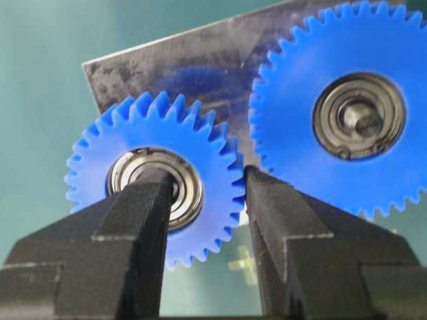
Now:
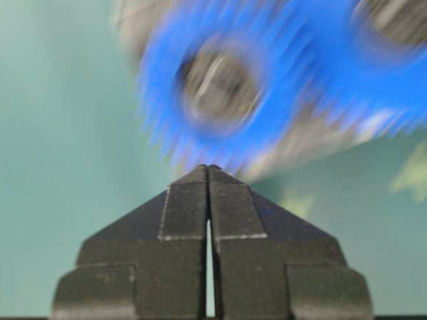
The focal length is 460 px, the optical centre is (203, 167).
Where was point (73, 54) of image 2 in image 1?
[44, 83]
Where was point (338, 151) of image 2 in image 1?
hidden
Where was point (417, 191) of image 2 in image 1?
hidden
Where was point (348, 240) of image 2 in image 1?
hidden
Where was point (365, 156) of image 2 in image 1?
hidden
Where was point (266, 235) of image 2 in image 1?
on the gripper
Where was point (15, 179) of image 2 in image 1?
out of view
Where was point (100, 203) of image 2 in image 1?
hidden
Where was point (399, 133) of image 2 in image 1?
hidden
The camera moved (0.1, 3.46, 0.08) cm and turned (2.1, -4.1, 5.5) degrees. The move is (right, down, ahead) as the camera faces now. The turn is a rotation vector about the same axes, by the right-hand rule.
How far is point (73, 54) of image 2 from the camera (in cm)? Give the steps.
Match in image 1: (44, 83)
Lens distortion: small
With the camera's turn undone = (44, 83) rotated by (-2.1, 4.1, -5.5) degrees = (74, 116)
Parallax in y = 116 - 54 = 62 px
Pixels from centre = 116 - 167 = -51 px
Depth = (focal length · move down - pixels from centre · move ahead) / parallax = (460 · 3.46 - (-51) · 0.08) / 62 = (1591.6 - (-4.08)) / 62 = 1595.68 / 62 = 25.7 cm
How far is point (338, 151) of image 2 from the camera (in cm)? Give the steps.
Match in image 1: hidden, so can't triangulate
Depth by eye ≈ 24.7 cm
